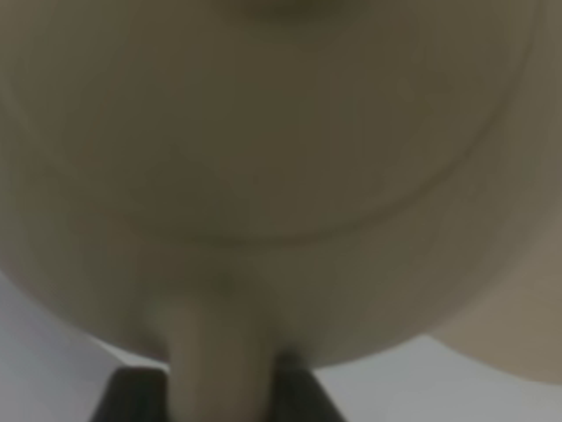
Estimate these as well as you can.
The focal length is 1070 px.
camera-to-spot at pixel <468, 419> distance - 35.3 cm.
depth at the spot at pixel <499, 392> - 34.1 cm.
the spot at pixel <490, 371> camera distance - 33.5 cm.
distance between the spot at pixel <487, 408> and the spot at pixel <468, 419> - 0.9 cm.
